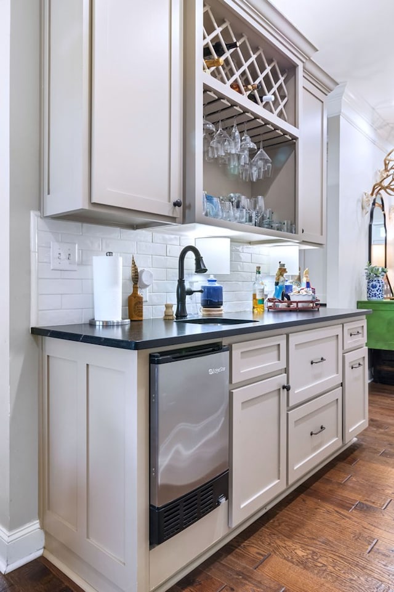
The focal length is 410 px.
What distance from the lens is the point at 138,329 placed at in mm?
1620

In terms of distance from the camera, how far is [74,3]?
4.85ft

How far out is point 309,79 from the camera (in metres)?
2.79

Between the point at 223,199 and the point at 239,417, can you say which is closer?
the point at 239,417

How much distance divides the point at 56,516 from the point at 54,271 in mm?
958

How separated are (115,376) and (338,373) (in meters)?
1.58

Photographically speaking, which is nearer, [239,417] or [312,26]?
[239,417]

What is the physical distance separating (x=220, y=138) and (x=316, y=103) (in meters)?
1.05

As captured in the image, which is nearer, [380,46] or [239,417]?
[239,417]

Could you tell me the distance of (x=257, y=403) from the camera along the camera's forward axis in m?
1.77

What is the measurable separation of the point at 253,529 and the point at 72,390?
99 cm

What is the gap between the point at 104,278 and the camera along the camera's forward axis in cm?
169

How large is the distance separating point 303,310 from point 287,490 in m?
1.17

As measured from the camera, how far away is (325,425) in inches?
91.1

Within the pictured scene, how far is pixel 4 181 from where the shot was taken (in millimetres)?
1599

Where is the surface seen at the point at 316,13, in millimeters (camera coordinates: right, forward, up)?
(806, 2785, 1902)

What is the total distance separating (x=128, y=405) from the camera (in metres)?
1.28

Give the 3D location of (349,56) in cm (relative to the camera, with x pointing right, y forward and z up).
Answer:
(123, 333, 193)

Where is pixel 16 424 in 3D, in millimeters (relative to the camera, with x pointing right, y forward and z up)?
(-699, 1602, -496)

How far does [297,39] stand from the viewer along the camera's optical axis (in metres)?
2.50

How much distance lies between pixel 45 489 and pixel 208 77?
1.94 metres

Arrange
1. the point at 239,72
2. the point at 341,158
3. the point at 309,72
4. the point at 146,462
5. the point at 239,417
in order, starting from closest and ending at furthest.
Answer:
the point at 146,462
the point at 239,417
the point at 239,72
the point at 309,72
the point at 341,158

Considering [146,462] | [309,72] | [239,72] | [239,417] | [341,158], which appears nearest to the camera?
[146,462]
